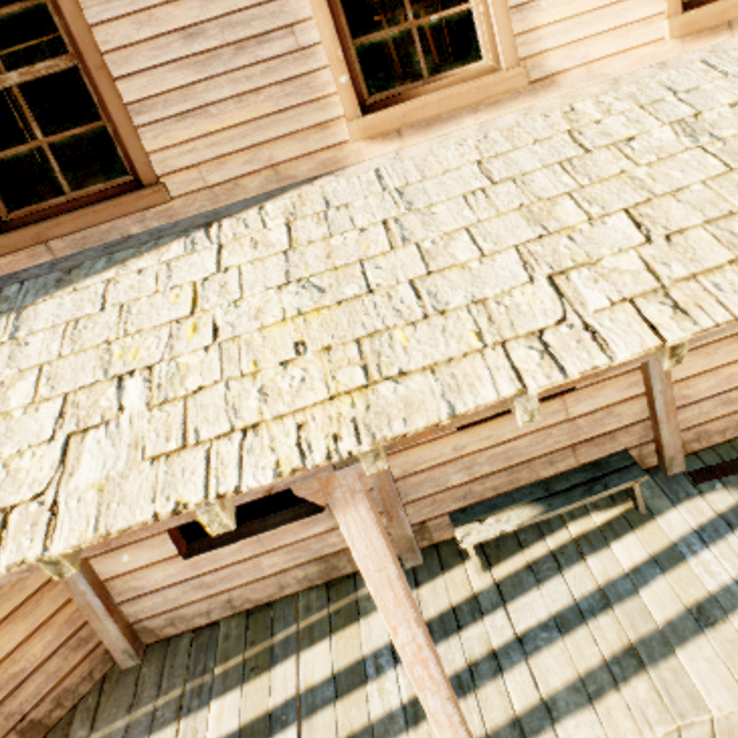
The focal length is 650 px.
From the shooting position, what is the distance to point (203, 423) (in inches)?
119

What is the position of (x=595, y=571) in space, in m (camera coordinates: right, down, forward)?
(1.82, 1.58, 5.32)

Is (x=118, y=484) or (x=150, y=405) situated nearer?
(x=118, y=484)

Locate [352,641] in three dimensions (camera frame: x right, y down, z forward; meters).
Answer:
(-0.11, 2.15, 5.56)

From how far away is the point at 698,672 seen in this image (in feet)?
14.6

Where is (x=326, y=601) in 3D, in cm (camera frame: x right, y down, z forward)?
(-35, 198, 599)

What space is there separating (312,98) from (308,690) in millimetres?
4389

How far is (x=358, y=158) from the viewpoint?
4335 mm

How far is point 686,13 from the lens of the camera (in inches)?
159

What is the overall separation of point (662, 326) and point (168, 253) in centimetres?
295

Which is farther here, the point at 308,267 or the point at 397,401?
the point at 308,267

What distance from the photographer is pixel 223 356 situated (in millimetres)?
3301

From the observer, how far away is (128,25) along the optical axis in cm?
379

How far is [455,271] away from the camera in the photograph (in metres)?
3.29

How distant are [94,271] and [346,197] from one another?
1.69 m

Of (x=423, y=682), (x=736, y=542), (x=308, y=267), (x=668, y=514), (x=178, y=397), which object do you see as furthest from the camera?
(x=668, y=514)

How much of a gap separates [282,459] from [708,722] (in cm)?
354

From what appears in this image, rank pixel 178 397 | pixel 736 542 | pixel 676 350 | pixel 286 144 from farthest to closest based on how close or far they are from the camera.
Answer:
pixel 736 542 → pixel 286 144 → pixel 178 397 → pixel 676 350

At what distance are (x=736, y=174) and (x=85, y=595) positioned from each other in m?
5.65

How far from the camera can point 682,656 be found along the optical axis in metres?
4.58

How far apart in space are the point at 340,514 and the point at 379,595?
59 centimetres

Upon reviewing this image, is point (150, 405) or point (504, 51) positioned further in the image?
point (504, 51)

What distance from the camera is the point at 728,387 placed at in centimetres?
567
